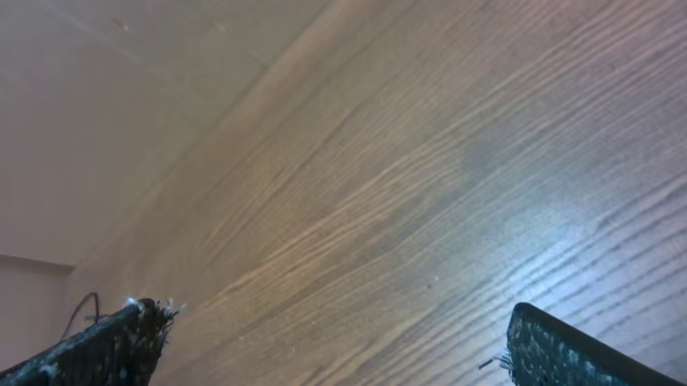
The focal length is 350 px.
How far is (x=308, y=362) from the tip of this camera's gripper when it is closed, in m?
0.34

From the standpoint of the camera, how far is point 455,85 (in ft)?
1.29

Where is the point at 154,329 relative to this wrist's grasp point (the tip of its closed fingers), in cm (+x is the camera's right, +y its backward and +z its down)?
(-4.8, 0.6, 0.1)

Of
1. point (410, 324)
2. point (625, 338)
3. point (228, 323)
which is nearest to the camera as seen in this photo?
point (625, 338)

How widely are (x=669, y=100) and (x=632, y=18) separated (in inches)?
3.47

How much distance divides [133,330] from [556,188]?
31.9cm

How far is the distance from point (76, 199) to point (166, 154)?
251 mm

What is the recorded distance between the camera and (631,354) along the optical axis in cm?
23.3

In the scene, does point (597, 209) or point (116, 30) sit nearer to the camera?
point (597, 209)

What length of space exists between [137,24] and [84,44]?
0.09 metres

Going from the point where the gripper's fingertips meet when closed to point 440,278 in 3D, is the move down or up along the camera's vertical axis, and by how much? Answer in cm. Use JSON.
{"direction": "down", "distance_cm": 4.8}

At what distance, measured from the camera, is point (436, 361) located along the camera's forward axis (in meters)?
0.31

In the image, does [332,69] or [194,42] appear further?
[194,42]

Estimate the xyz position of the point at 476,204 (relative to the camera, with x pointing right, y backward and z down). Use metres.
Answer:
(0.130, -0.333, 0.013)

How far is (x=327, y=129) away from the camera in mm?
503

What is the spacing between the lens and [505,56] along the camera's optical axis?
367 millimetres

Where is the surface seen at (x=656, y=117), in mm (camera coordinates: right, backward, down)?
(246, -268, -57)

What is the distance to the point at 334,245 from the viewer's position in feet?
1.39

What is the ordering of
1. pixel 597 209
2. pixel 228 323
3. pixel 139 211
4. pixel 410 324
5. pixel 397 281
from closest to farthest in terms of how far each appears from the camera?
pixel 597 209 → pixel 410 324 → pixel 397 281 → pixel 228 323 → pixel 139 211

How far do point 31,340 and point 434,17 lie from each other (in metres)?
1.17

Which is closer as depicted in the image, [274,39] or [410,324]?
[410,324]

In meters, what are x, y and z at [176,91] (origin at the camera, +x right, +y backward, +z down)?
(-0.313, -0.663, -0.191)

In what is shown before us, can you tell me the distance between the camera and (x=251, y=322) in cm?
46.9

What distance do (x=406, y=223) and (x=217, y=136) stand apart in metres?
0.49

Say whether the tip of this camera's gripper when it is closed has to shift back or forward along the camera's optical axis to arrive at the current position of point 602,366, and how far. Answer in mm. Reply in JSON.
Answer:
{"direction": "back", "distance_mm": 31}

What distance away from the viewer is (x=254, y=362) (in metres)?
0.44

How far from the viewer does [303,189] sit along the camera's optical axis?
1.617 feet
